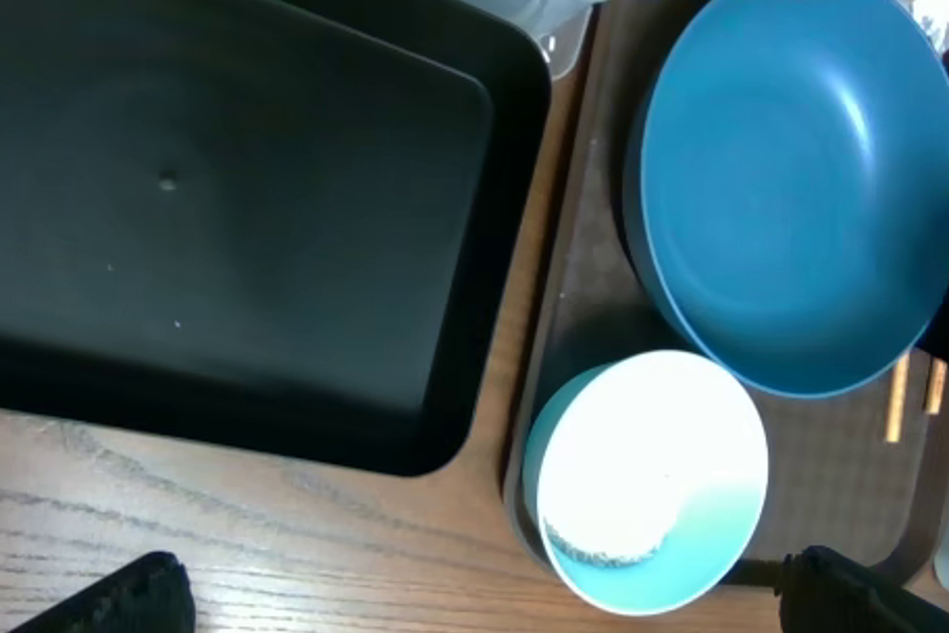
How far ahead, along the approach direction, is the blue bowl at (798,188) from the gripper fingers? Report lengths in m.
0.30
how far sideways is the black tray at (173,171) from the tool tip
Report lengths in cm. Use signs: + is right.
-12
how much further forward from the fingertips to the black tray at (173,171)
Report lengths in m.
0.20
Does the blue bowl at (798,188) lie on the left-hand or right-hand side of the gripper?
right
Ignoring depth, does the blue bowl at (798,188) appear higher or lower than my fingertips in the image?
higher
